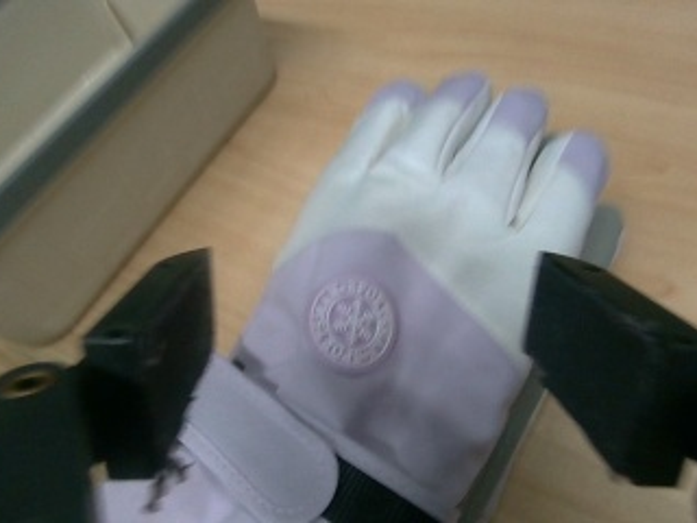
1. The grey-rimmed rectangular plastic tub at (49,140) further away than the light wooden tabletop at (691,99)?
No
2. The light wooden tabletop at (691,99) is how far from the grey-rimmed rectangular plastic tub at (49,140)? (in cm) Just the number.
31.6
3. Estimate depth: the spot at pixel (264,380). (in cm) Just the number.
14.5
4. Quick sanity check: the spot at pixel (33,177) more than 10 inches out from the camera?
No
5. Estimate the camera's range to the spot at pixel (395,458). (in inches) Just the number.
5.1
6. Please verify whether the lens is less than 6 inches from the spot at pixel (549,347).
Yes
